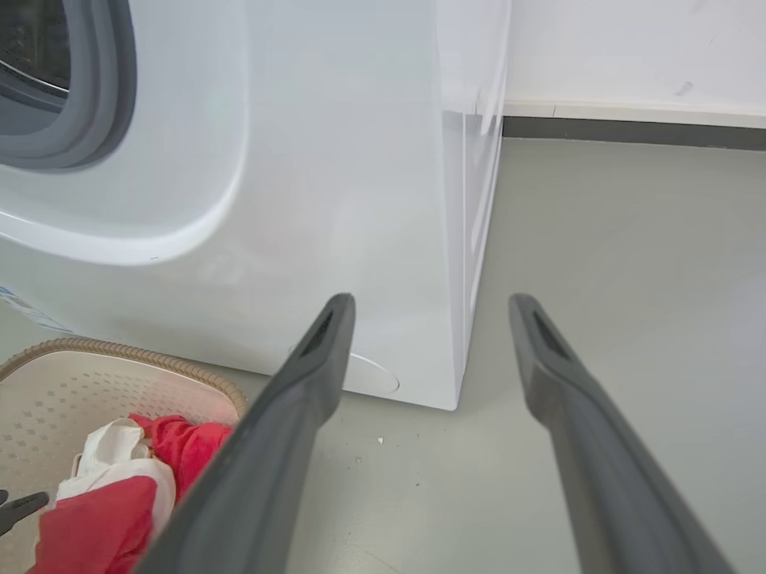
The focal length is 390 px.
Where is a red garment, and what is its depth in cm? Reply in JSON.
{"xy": [95, 528], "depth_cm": 30.7}
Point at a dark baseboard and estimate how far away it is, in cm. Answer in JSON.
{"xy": [542, 128], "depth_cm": 77.2}
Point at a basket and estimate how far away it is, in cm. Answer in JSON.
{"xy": [73, 383], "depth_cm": 40.9}
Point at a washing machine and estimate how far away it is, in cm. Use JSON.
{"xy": [201, 164], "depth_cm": 23.7}
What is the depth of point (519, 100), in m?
0.742
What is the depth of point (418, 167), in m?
0.182
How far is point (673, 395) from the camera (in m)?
0.442
